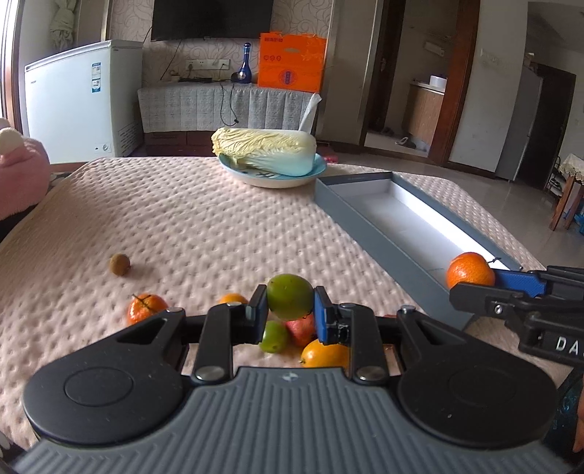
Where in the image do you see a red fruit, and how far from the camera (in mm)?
(303,327), 209 mm

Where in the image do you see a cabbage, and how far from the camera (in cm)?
(264, 148), 46.6 cm

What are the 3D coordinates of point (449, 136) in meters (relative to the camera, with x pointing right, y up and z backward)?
(1.585, 0.920, -2.288)

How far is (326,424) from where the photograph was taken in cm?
4.3

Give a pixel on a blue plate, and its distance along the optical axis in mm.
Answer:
(322,167), 494 mm

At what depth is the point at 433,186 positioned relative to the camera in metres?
0.589

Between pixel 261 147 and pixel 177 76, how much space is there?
1922 millimetres

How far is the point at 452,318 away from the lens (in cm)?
22.4

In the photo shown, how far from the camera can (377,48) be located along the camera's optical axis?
5.807ft

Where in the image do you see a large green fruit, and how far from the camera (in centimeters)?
(289, 295), 14.0 centimeters

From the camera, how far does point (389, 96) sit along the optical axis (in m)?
3.144

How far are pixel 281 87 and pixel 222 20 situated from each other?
2.535ft

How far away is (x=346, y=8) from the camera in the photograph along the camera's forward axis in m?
1.584

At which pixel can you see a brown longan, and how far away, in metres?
(119, 264), 0.249 metres

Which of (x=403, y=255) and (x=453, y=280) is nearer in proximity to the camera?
(x=453, y=280)

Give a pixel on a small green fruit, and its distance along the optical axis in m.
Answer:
(275, 336), 0.205 m

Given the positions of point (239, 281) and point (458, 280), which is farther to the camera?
point (239, 281)

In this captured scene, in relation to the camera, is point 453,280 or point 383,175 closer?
point 453,280

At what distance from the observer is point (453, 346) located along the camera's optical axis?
0.063 m

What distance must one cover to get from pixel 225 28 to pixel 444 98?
7.180 feet

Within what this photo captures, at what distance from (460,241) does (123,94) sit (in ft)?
6.540

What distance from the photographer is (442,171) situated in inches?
93.38

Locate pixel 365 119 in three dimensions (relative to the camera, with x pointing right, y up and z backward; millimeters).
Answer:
(643, 936, -2150)
